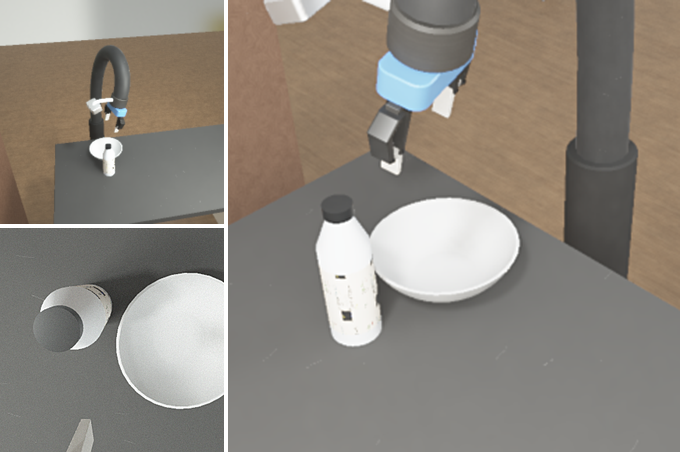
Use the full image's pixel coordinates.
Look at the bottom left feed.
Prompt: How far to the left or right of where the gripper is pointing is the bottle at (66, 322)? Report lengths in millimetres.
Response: Estimate: 65mm to the left.

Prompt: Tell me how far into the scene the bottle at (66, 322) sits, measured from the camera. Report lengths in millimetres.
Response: Around 168mm.

